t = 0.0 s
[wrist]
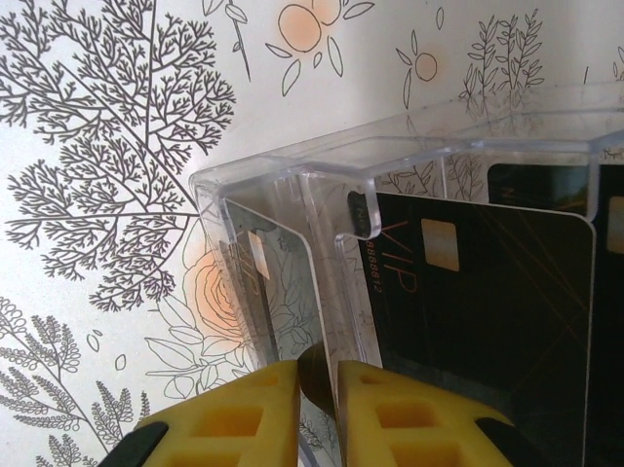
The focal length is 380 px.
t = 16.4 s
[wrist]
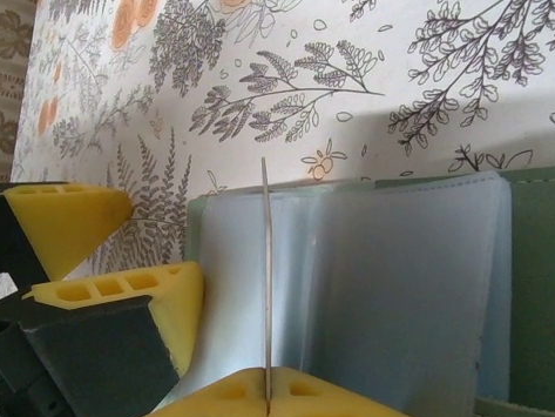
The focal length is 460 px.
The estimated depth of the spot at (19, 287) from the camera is 235 millimetres.
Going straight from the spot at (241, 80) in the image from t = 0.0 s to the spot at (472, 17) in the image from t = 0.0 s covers 77 millimetres.
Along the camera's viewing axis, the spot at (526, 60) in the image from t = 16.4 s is 102 millimetres out.
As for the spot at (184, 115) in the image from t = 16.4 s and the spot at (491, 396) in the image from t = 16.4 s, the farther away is the spot at (184, 115) in the image from t = 16.4 s.
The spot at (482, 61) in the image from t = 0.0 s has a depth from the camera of 126 millimetres.
